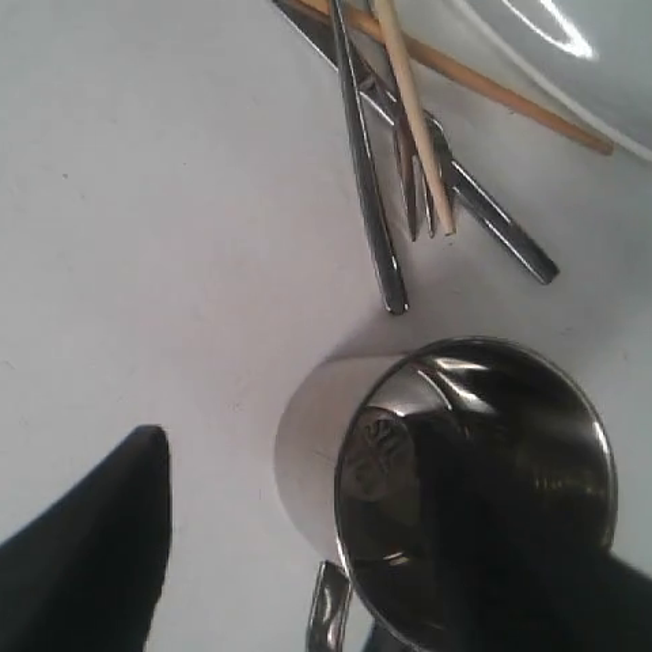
### Which vertical way does the arm shift, in its camera's picture, to aim straight at the chopstick located at 406,95?
up

### Which direction along each gripper axis, and how far, to get the fingertips on the fork located at 409,194?
4.5 centimeters right / 1.7 centimeters up / 16.0 centimeters forward

### Side of the chopstick located at 406,95 with respect to the end effector: left or right?
right

### How far does the chopstick located at 406,95 lie from the point of view of this shot?
~25.5 centimeters

